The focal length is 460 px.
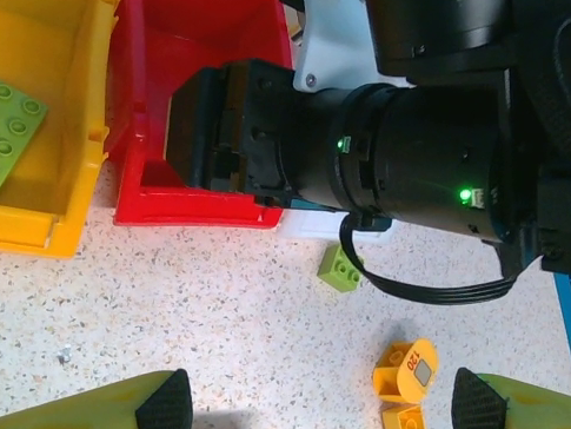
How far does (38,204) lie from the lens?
29.5 cm

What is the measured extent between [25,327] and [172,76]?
0.695 ft

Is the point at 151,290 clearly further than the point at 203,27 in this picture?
No

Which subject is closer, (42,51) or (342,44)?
(342,44)

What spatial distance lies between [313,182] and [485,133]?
8.5 centimetres

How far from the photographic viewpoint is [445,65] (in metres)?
0.135

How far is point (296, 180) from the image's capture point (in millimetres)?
218

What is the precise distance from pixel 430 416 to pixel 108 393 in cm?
43.0

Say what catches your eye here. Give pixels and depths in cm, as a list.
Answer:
- table (177, 311): 32.8 cm
- orange lego (407, 370): 39.3 cm

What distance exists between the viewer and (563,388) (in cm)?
58.5

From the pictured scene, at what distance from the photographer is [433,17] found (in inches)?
5.13

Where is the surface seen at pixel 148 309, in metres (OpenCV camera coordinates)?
(-0.093, 0.065, 0.318)

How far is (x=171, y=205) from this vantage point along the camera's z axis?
1.002 feet

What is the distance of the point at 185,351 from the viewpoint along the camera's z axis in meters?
0.323

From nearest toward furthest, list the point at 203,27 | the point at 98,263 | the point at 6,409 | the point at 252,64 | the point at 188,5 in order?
the point at 252,64 → the point at 6,409 → the point at 98,263 → the point at 188,5 → the point at 203,27

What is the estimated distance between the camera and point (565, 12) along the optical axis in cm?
11.7

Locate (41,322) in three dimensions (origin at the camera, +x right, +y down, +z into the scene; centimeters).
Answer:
(-14.5, 6.5, 28.1)

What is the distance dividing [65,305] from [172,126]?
0.439 feet
